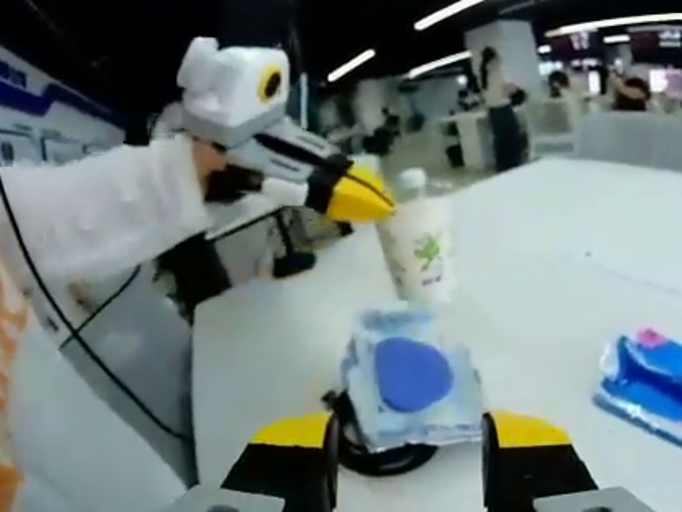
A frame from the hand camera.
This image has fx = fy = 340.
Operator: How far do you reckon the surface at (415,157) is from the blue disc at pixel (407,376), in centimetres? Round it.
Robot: 461 cm.
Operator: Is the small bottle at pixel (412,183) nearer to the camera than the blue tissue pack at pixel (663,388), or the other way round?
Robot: The blue tissue pack.
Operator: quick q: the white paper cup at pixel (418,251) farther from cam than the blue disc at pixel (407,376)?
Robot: No.
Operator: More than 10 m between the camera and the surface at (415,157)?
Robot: No.
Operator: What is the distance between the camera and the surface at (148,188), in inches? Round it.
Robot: 10 in.
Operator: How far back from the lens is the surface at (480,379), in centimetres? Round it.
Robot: 28 cm.
